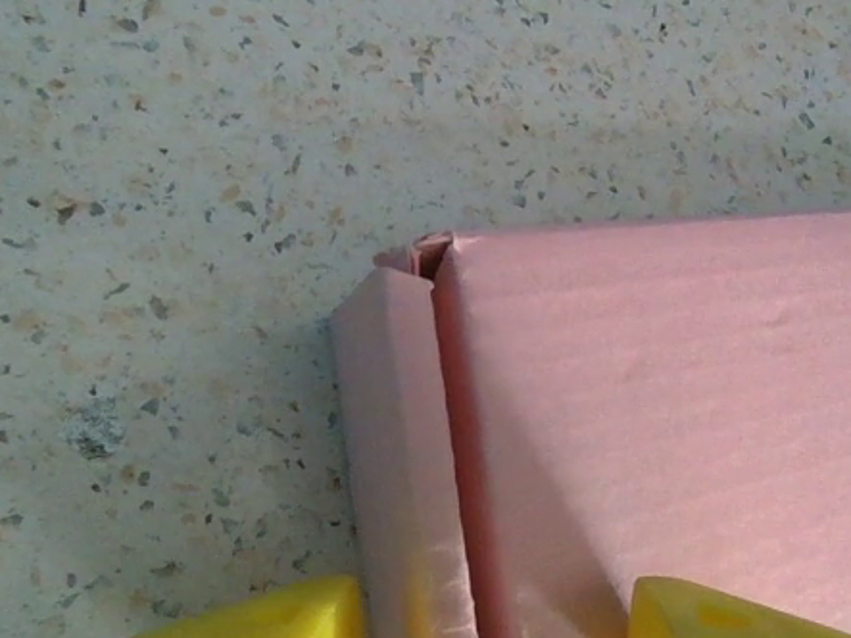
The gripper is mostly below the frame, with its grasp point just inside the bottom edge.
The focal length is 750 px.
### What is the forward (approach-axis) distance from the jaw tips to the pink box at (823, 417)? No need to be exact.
28 mm.

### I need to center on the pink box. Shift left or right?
Right.

